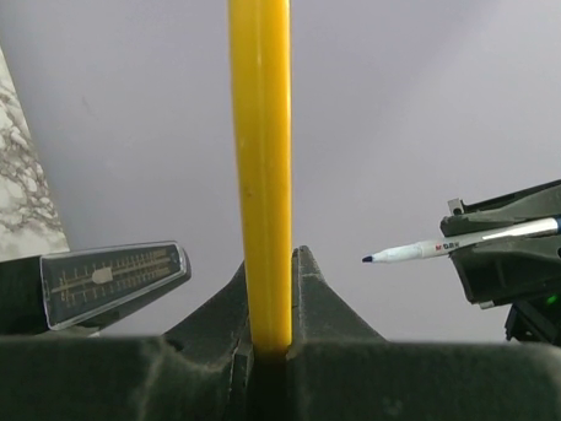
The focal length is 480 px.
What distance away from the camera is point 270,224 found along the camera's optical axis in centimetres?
7.0

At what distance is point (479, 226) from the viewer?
0.270m

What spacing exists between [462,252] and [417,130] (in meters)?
0.530

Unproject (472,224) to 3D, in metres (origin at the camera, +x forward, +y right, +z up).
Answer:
(0.267, 0.109, -0.008)

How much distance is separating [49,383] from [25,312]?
0.508 meters

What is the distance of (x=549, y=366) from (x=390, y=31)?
0.789 m

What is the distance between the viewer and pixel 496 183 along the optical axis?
0.756m

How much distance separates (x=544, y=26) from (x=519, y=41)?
0.158ft

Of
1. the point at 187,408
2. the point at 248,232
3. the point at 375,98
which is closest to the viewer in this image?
the point at 187,408

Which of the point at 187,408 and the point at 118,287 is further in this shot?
the point at 118,287

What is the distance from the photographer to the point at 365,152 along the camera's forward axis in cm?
75.8

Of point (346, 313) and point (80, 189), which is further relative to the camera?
point (80, 189)

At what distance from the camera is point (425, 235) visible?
76.2 centimetres

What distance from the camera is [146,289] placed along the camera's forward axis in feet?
1.658

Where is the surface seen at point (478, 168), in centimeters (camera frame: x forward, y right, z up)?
(75.5, 31.8, 6.7)

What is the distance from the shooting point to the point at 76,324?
493 millimetres

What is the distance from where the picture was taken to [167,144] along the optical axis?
768 millimetres

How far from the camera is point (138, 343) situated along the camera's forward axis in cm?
3.7

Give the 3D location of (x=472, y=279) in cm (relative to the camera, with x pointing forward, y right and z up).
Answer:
(29.3, 11.9, -4.3)

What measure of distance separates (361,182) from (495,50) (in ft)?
0.996

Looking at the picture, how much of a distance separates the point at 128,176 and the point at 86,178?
6.5cm

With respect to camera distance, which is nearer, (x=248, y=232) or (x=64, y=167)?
(x=248, y=232)

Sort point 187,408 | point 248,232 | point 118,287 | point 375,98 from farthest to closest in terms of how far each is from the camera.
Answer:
1. point 375,98
2. point 118,287
3. point 248,232
4. point 187,408
